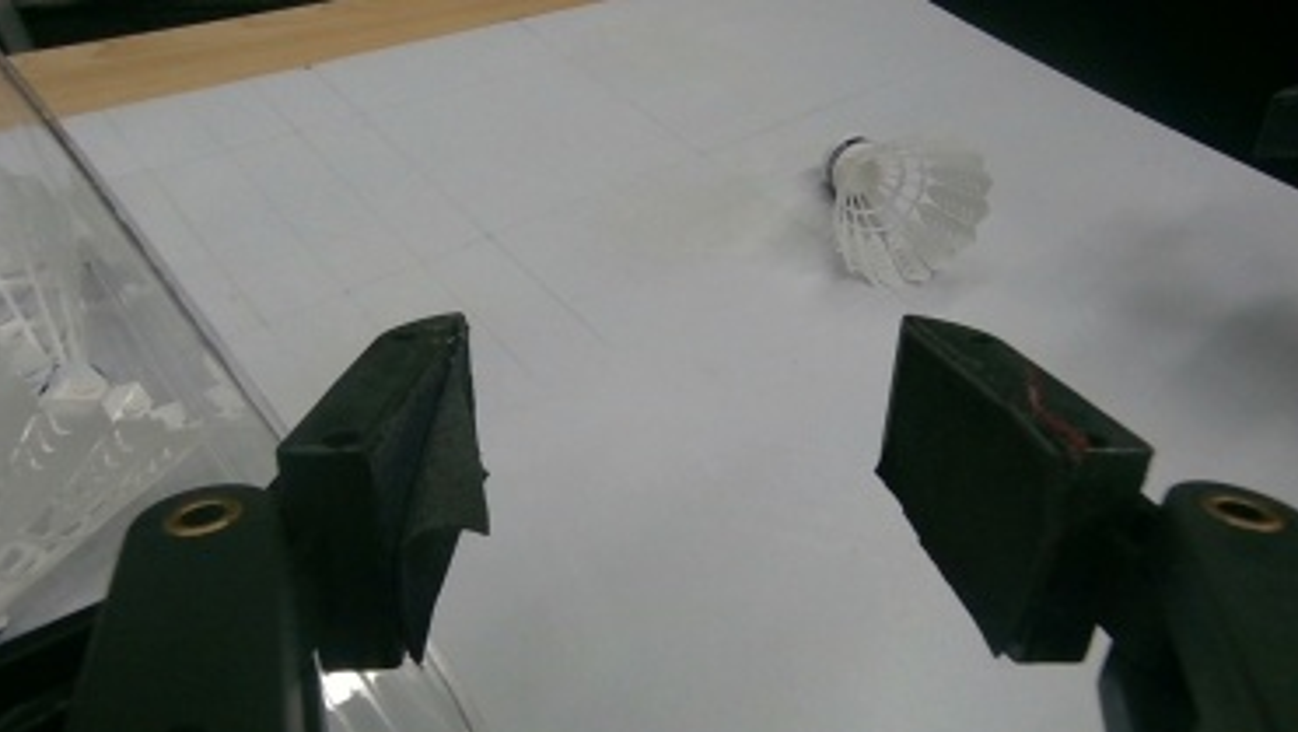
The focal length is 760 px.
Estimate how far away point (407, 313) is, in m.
0.266
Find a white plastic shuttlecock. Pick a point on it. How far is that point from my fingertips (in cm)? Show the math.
Where the fingertips would meet: pixel (678, 388), depth ≈ 10.8 cm
White plastic shuttlecock: pixel (907, 183), depth ≈ 31.6 cm
Ahead = object depth − fingertip depth = 31.6 − 10.8 = 20.8 cm
Right of the fingertips ≈ 10.5 cm
Down from the fingertips ≈ -9.5 cm
Distance = √(ahead² + right² + down²) = √(20.8² + 10.5² + (-9.5)²) = 25.2 cm
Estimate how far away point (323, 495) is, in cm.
7.4
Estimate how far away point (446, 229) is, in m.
0.299
